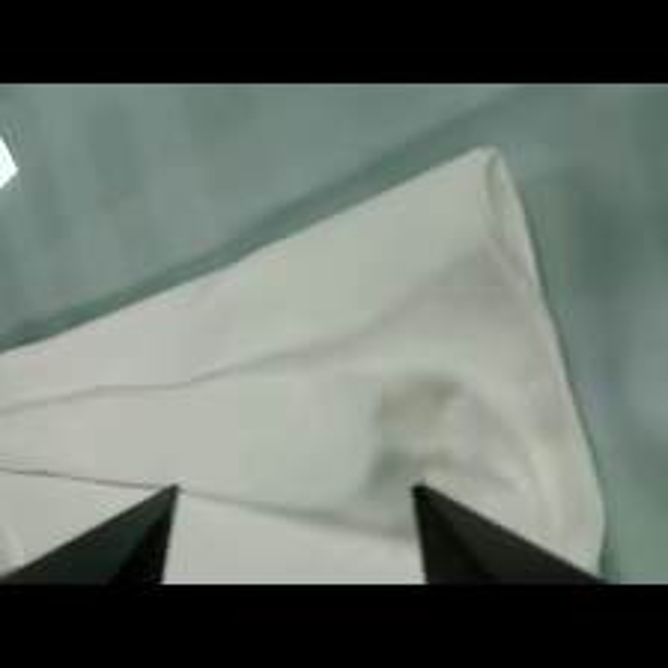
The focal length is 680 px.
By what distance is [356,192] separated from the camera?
21.6 centimetres

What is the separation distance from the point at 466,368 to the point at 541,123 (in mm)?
71

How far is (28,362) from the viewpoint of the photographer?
1.446 feet

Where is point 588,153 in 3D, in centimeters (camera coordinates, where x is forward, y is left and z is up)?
(16.1, -7.0, 5.1)

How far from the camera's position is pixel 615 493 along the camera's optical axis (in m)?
0.18

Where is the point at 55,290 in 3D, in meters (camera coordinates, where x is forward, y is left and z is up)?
(0.394, 0.135, 0.047)

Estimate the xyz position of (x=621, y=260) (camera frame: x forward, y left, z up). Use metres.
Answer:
(0.162, -0.078, 0.026)

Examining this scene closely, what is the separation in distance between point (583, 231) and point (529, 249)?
0.02 meters

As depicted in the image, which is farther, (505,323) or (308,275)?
(308,275)

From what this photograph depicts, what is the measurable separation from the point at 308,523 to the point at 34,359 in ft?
0.79

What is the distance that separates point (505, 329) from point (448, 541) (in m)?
0.06

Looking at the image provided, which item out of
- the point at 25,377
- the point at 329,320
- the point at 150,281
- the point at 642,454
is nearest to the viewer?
the point at 642,454

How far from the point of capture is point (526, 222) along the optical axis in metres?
0.18

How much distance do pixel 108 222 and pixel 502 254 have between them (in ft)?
0.69

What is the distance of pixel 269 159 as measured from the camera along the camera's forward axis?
0.24 meters

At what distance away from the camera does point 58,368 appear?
412 millimetres

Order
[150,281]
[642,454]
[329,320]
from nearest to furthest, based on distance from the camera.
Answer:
[642,454]
[329,320]
[150,281]

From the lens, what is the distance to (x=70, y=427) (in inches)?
16.45

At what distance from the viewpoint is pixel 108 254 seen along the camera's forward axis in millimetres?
340

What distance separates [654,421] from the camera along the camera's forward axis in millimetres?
166

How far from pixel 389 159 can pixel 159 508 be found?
0.394 feet

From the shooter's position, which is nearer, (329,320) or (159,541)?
(159,541)

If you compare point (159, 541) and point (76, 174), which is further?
point (76, 174)
